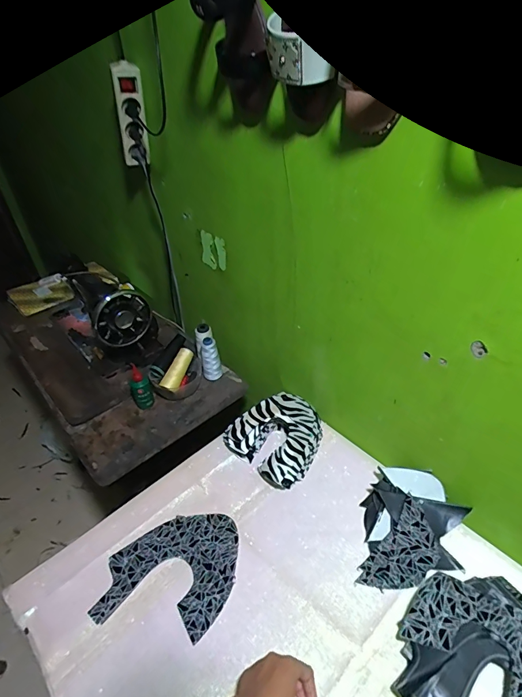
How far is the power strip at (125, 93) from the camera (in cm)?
82.8
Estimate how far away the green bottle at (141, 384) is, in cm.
88.9
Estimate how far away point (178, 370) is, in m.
0.898
